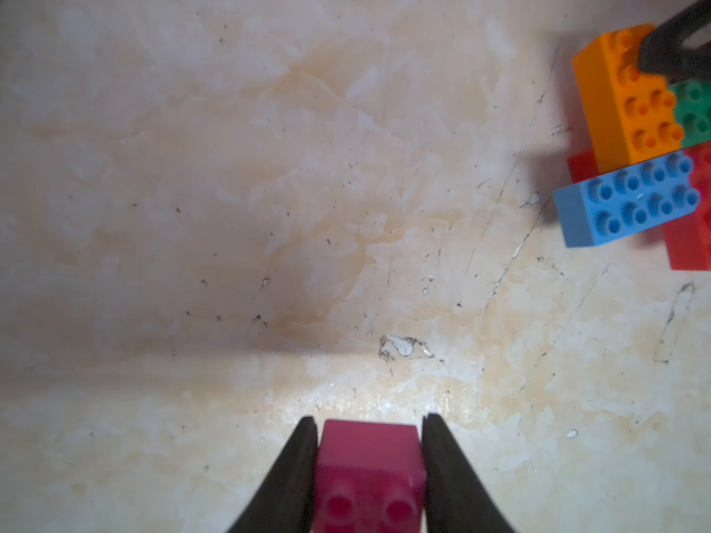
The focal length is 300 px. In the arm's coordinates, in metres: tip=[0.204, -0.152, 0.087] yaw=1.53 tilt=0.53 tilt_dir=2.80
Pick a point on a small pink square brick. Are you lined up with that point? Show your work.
Small pink square brick: at (370, 466)
Going straight down, the gripper lands at: (366, 432)
Gap right in the image ~ -0.002 m
Gap up in the image ~ -0.001 m
Image right, in the arm's axes = (cos(yaw), sin(yaw)) = (cos(1.53), sin(1.53)) = (0.041, 0.999)
Image up, in the arm's axes = (-sin(yaw), cos(yaw)) = (-0.999, 0.041)
Move = gap right * image right + gap up * image up = -0.002 * (0.041, 0.999) + (-0.001) * (-0.999, 0.041) = (0.001, -0.002) m
Goal = tip + move = (0.204, -0.152) + (0.001, -0.002) = (0.205, -0.154) m
Length of the move = sqrt(0.001**2 + (-0.002)**2) = 0.002 m
Lined up (within 0.02 m)? 0.002 < 0.02, so yes
